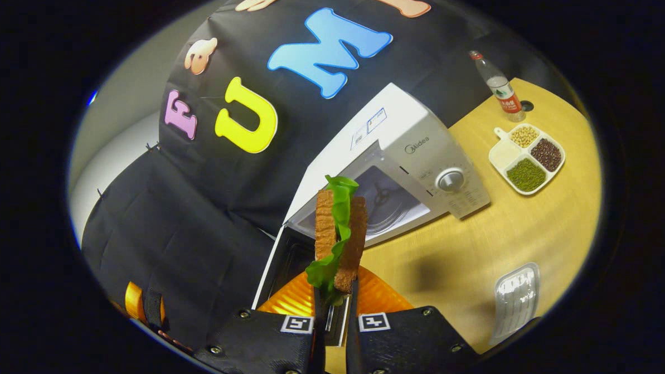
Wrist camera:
whether the spot at pixel column 306, row 59 is farther from the viewer than the microwave @ column 420, row 155
=> Yes
Is it the case that the spot at pixel column 355, row 173 lies farther from the camera than the spot at pixel column 383, row 203?
=> No
What depth does the camera see the spot at pixel column 459, row 241 at?
=> 27.1 cm
how far away is the spot at pixel column 459, row 241 from the microwave @ column 420, row 155
=> 22.2 cm
The spot at pixel column 218, row 103 or the spot at pixel column 334, row 233: which one is nearer the camera?
=> The spot at pixel column 334, row 233
